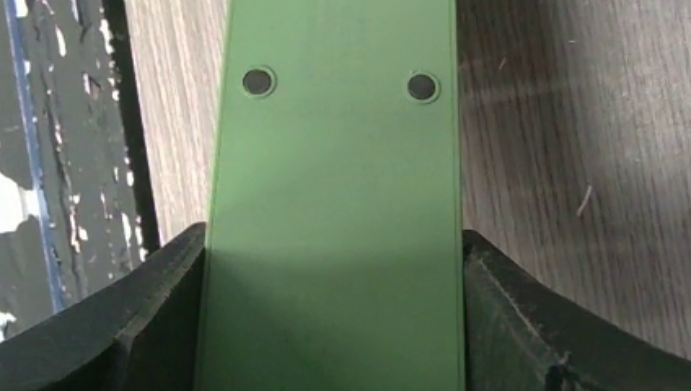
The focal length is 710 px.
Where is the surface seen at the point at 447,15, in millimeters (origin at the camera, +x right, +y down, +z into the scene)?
(20, -36, 140)

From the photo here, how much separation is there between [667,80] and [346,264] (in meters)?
0.12

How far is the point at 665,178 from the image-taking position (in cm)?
19.8

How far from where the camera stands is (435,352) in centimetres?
12.1

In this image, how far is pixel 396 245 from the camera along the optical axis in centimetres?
12.7

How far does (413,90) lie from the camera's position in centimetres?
13.5

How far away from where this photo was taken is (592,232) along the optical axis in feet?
0.69

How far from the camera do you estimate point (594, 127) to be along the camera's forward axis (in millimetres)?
206

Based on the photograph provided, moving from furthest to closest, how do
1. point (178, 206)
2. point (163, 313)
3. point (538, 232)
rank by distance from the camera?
point (178, 206), point (538, 232), point (163, 313)

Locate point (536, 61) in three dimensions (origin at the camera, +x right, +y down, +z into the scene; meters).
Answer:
(0.058, -0.041, 0.212)

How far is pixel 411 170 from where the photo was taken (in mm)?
131

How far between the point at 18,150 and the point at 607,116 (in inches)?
10.56

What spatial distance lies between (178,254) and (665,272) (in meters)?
0.14

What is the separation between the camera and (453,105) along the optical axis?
0.14 m

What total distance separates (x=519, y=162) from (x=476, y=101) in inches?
0.92

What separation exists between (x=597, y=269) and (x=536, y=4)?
82 millimetres

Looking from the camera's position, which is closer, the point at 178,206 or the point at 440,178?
the point at 440,178

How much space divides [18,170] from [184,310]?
0.843 ft

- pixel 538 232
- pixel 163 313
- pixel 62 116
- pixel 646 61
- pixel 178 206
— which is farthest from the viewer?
pixel 62 116

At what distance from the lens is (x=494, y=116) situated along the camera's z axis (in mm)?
221

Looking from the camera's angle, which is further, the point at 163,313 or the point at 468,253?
the point at 468,253

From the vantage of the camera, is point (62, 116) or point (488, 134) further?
point (62, 116)

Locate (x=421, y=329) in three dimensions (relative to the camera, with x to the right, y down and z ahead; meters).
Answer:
(0.013, 0.023, 0.123)
